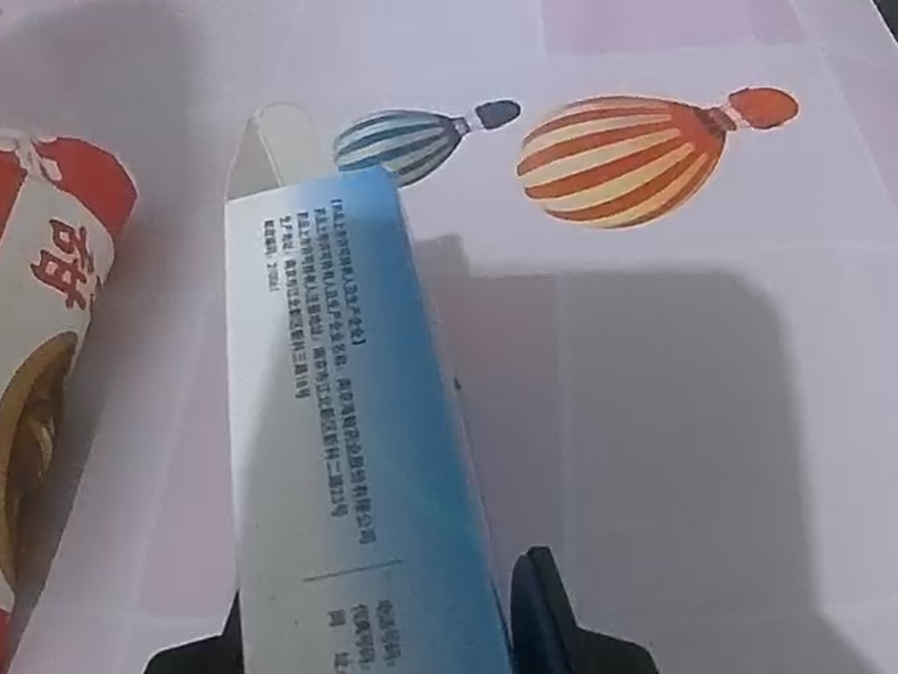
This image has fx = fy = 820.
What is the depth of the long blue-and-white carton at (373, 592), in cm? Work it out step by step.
Real size ≈ 3.2 cm
Edges: (241, 609), (493, 578)
Size in pixels = √((493 − 241)² + (609 − 578)²) = 254 px
Distance from the camera = focal length × real size ÷ size in pixels = 820 × 3.2 ÷ 254 = 10.3 cm
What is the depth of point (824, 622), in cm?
15.1
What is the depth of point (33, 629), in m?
0.193
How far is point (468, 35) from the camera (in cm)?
29.8
